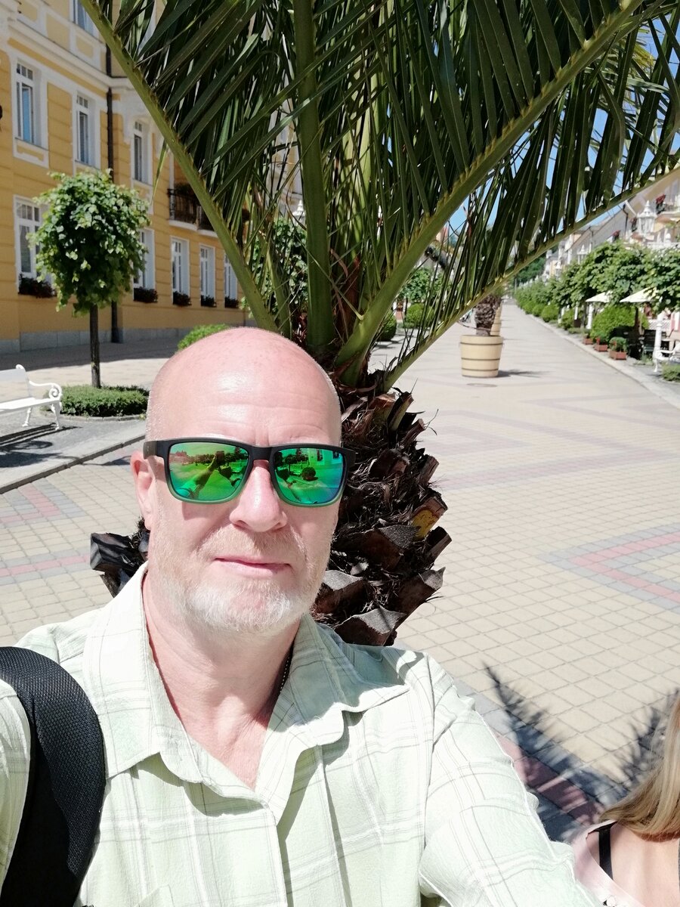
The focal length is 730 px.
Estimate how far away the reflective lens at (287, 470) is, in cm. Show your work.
Opposite edges: (166, 466), (346, 474)
Actual span: about 13.0 cm
Apparent span = sqrt((346 - 166)^2 + (474 - 466)^2) = 180 px
Depth = focal length * actual span / apparent span = 730 * 13.0 / 180 = 52.7 cm
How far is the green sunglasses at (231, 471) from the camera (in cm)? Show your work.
Opposite edges: (143, 453), (353, 458)
Actual span: about 16.7 cm
Apparent span = sqrt((353 - 143)^2 + (458 - 453)^2) = 210 px
Depth = focal length * actual span / apparent span = 730 * 16.7 / 210 = 58.1 cm
